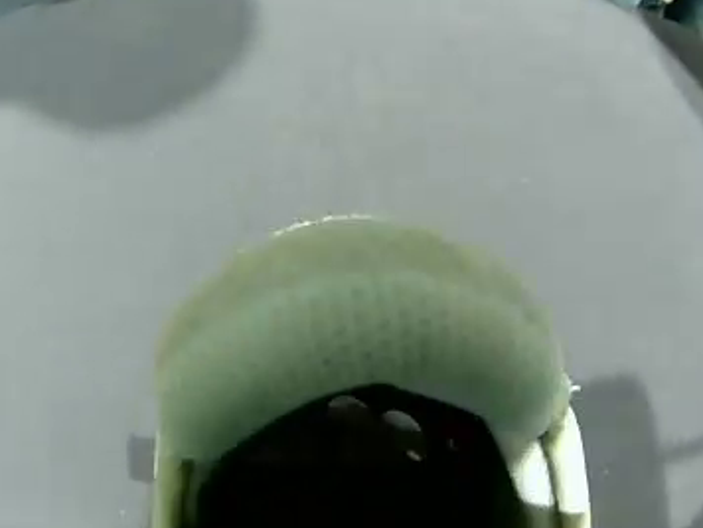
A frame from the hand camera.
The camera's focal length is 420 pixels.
The depth of the surface at (x=472, y=214) is 6.6 inches.
The z-distance from the camera to the surface at (x=634, y=463) is 5.4 inches.
distance from the surface at (x=4, y=194) to the surface at (x=95, y=178) is roughly 2.5 inches
The surface at (x=170, y=40) and the surface at (x=472, y=214) sit about 7.2 inches from each other.
Along the camera's viewing axis, the surface at (x=26, y=149) is 6.6 inches out.
Between the surface at (x=634, y=463) and the surface at (x=26, y=149), the distance is 13.2 inches.
Seen from the camera, the surface at (x=393, y=50) lies at a depth of 7.6 inches.
